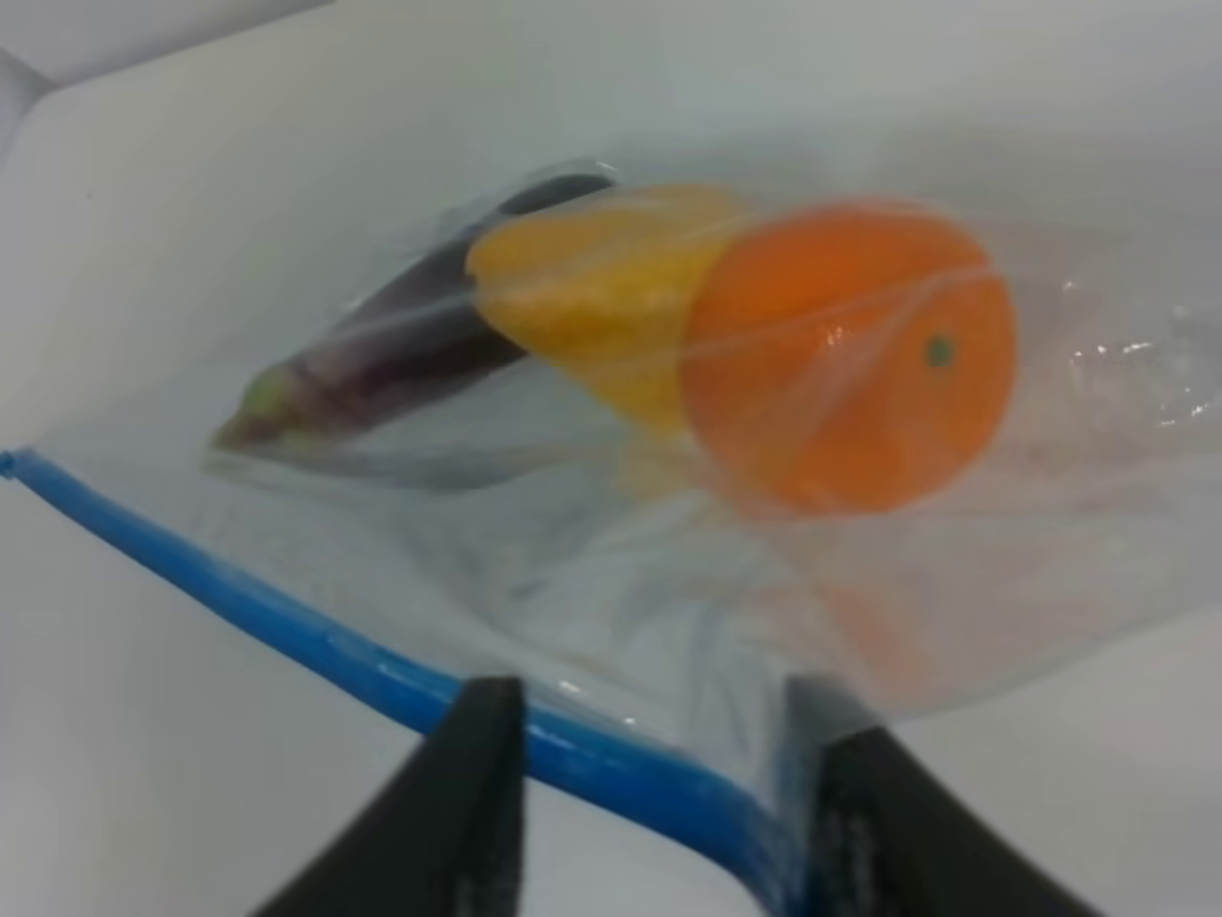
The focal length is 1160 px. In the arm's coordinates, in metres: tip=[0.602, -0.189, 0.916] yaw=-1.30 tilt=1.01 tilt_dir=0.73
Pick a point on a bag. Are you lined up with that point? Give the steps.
Bag: pixel (680, 453)
Where the gripper would land if lowered straight down: (1069, 894)
Offset right in the image ~ -0.086 m
Offset up in the image ~ 0.127 m
Image right, in the arm's axes = (cos(yaw), sin(yaw)) = (cos(-1.30), sin(-1.30)) = (0.267, -0.964)
Image up, in the arm's axes = (-sin(yaw), cos(yaw)) = (0.964, 0.267)
Move = offset right * image right + offset up * image up = -0.086 * (0.267, -0.964) + 0.127 * (0.964, 0.267) = (0.099, 0.117) m
Target = tip + move = (0.602, -0.189) + (0.099, 0.117) = (0.701, -0.072) m
Distance to move = sqrt(0.099**2 + 0.117**2) = 0.153 m
Lined up (within 0.02 m)? 0.153 >= 0.02, so no
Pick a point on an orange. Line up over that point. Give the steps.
Orange: pixel (850, 354)
Where the gripper would land if lowered straight down: (1069, 894)
Offset right in the image ~ -0.028 m
Offset up in the image ~ 0.135 m
Image right, in the arm's axes = (cos(yaw), sin(yaw)) = (cos(-1.30), sin(-1.30)) = (0.267, -0.964)
Image up, in the arm's axes = (-sin(yaw), cos(yaw)) = (0.964, 0.267)
Move = offset right * image right + offset up * image up = -0.028 * (0.267, -0.964) + 0.135 * (0.964, 0.267) = (0.123, 0.063) m
Target = tip + move = (0.602, -0.189) + (0.123, 0.063) = (0.725, -0.126) m
Distance to move = sqrt(0.123**2 + 0.063**2) = 0.138 m
Lined up already (within 0.02 m)? 0.138 >= 0.02, so no
